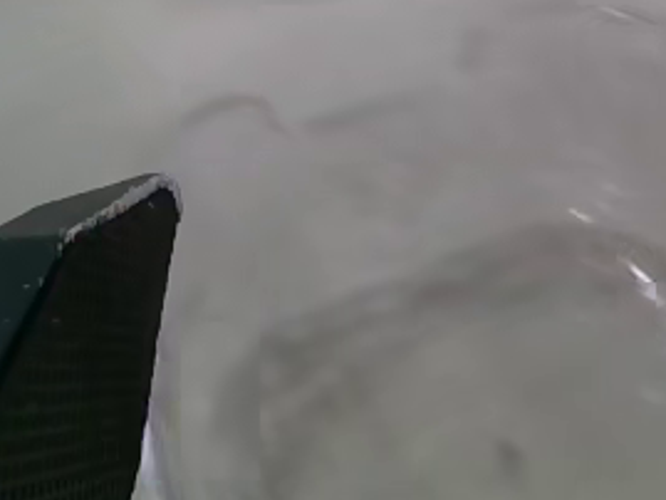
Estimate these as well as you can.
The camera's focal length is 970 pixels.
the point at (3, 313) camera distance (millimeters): 69
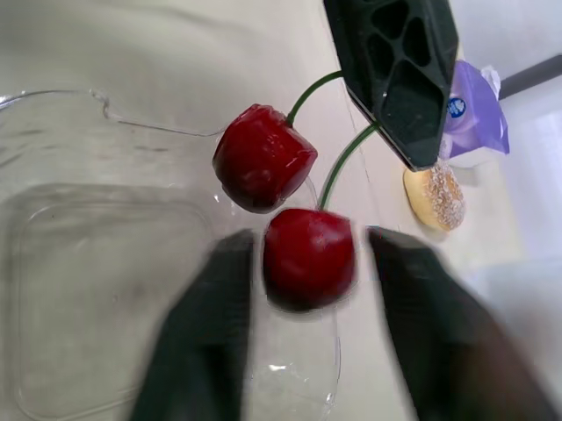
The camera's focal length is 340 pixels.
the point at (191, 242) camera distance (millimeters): 209
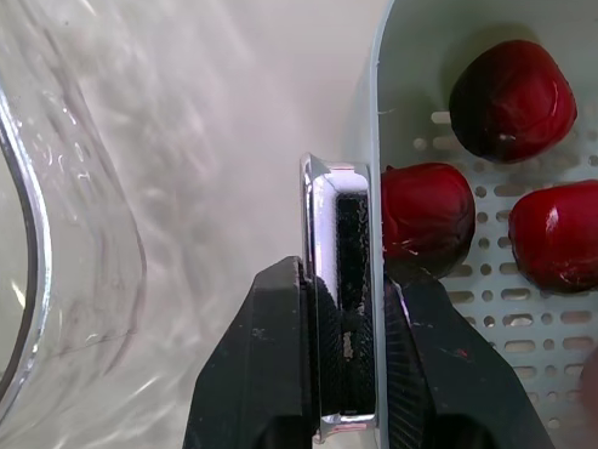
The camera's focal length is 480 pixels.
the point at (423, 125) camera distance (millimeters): 134
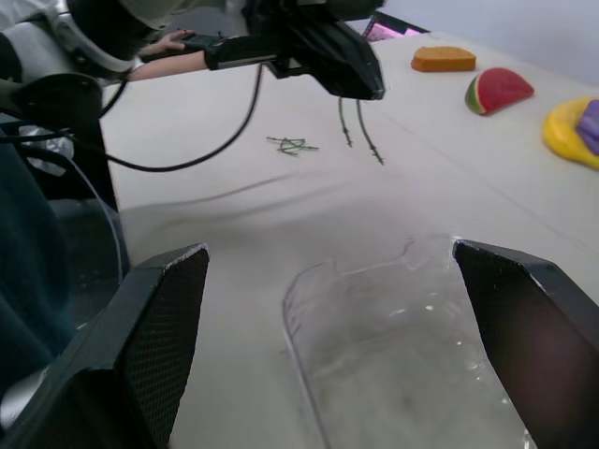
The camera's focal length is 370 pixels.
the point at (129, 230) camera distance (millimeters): 363
